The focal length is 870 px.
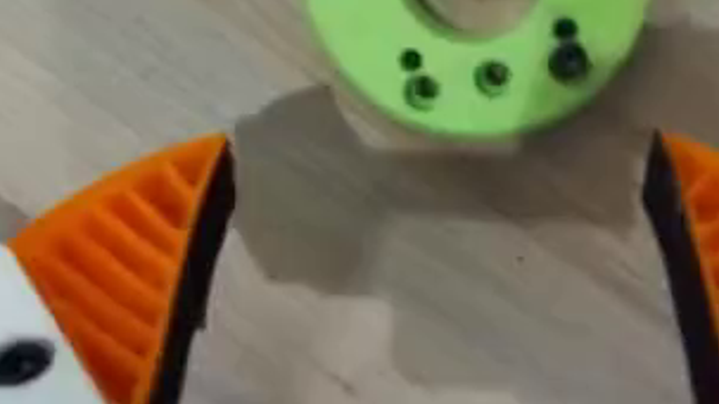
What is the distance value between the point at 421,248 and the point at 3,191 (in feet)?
0.45

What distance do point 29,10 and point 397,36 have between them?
0.394ft

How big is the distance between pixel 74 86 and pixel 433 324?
5.18 inches

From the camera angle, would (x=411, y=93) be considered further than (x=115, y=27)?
No

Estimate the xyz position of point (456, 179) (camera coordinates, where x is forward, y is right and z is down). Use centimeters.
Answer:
(25.1, 2.8, -0.7)

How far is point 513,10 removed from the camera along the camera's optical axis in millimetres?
229

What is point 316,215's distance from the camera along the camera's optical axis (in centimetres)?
26.4

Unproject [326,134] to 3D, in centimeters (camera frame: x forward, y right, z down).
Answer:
(25.6, -0.9, -2.0)

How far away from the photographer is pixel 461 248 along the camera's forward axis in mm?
256

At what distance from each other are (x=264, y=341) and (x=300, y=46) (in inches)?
3.70

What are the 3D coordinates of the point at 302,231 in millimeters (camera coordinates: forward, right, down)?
(267, -17, 9)

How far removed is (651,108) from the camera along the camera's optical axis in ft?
0.76

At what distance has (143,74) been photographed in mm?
266

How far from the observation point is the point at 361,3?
22.3 centimetres

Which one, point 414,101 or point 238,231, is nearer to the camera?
point 414,101

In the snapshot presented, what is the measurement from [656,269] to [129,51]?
0.17 metres

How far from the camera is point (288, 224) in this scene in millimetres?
267

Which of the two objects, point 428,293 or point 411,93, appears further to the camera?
point 428,293

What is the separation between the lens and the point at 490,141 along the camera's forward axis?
245mm

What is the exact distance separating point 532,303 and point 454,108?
6.8 cm

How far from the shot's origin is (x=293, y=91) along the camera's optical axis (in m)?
0.26
